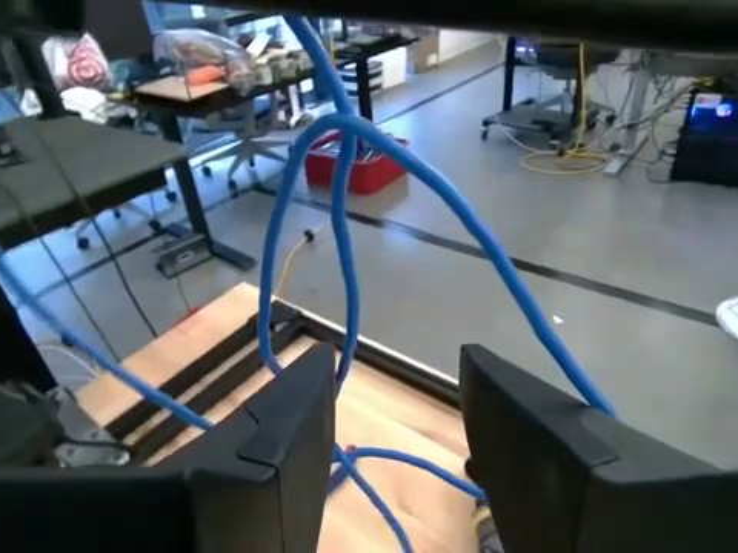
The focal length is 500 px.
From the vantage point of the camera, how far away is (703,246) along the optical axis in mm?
2210

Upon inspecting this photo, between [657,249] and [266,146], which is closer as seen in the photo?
[657,249]

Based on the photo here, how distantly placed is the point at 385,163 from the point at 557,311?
1424 millimetres

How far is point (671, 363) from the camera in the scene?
167.6cm

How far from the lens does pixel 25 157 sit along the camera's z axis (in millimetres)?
852

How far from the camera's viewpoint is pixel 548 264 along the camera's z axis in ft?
7.221

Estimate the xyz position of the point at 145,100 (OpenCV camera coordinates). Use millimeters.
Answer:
(-962, -757, 2096)

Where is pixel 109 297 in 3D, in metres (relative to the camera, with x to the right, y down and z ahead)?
(-1.201, 0.096, 2.256)

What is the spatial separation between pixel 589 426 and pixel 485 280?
212.2cm

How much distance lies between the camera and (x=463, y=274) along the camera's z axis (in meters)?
2.197

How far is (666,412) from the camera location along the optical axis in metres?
1.516

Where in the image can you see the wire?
(343, 231)

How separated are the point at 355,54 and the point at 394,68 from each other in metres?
2.380

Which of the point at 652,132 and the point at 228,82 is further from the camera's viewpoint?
the point at 652,132

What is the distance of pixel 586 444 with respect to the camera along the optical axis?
63mm

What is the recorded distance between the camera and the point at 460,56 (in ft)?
18.019

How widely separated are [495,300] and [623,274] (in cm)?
56.8
